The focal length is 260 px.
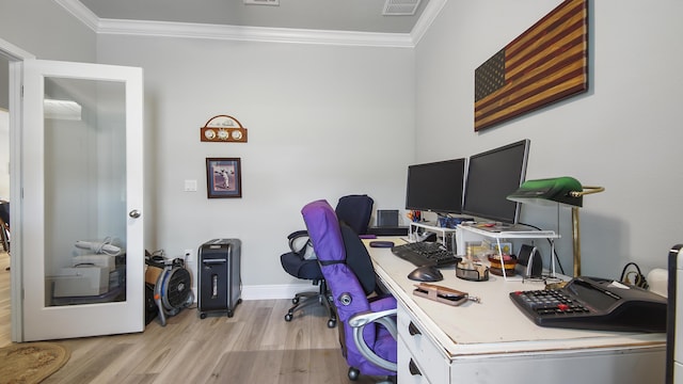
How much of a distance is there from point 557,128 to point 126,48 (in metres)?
3.63

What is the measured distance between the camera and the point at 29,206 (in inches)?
76.0

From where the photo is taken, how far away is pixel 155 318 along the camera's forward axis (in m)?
2.31

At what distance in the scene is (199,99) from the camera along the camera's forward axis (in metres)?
2.69

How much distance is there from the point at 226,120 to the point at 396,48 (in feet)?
6.50

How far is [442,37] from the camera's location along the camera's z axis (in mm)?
2248

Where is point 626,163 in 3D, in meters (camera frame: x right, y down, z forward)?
(1.01, -0.10, 0.92)

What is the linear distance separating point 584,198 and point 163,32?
3.58 metres

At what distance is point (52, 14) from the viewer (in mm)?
2145

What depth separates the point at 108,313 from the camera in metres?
2.03

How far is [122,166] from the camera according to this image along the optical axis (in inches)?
85.1

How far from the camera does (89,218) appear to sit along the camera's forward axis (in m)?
2.22

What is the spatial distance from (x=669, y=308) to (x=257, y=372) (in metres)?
1.85

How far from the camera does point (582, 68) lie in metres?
1.05

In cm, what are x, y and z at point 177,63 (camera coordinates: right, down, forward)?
(-167, -131, 266)

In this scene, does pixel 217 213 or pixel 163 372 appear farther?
pixel 217 213

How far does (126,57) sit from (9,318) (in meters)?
2.59

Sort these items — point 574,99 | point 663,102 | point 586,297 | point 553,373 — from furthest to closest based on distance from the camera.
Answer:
1. point 574,99
2. point 663,102
3. point 586,297
4. point 553,373

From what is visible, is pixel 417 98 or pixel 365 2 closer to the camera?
pixel 365 2

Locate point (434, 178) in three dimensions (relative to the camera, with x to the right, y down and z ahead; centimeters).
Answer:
(60, -9, 169)

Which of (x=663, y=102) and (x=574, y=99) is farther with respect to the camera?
(x=574, y=99)

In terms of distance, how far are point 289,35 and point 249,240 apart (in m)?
2.18

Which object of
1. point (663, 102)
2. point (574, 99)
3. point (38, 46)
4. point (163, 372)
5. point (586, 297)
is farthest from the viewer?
point (38, 46)
